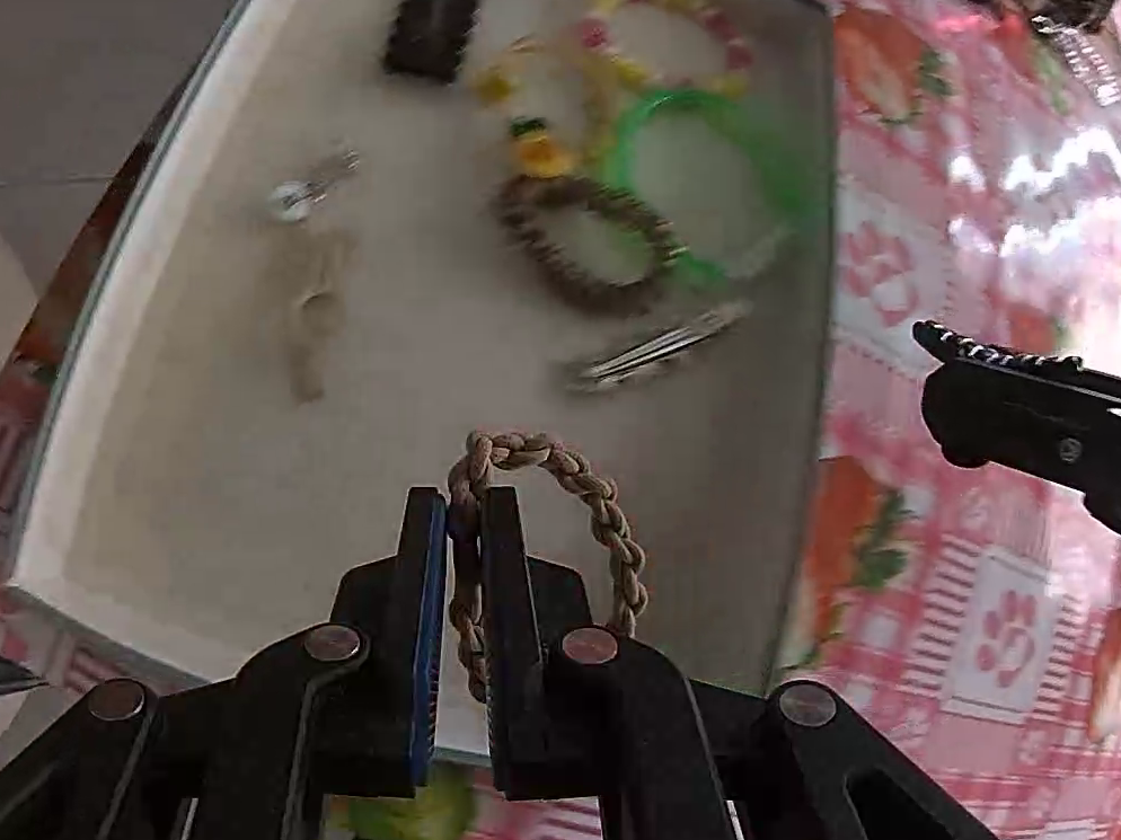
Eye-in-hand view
**What is the real-world size of the brown scrunchie near [528, 196] at its longest?
A: 1.1 centimetres
B: 3.3 centimetres
C: 1.9 centimetres
D: 5.8 centimetres**
D

**Distance of the white tray near [196, 512] relative to the brown scrunchie near [528, 196]?
A: 13.9 centimetres
B: 8.9 centimetres
C: 5.7 centimetres
D: 21.8 centimetres**
A

